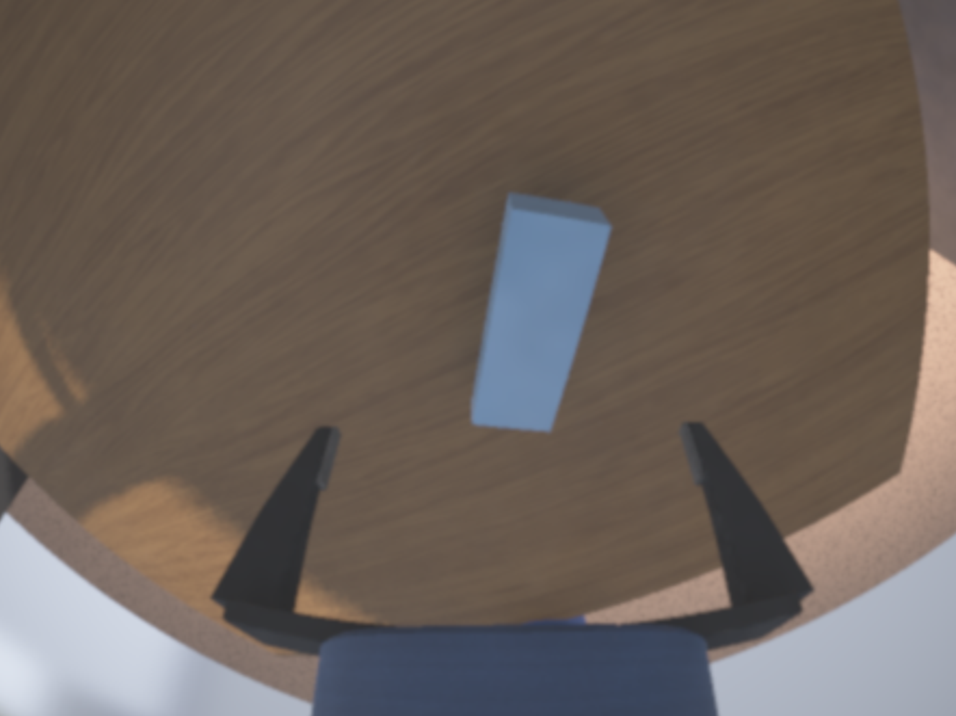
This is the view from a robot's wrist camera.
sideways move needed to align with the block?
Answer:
1.1 centimeters to the right
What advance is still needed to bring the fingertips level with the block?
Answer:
About 6.1 centimeters
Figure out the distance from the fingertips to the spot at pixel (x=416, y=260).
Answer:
About 9.1 centimeters
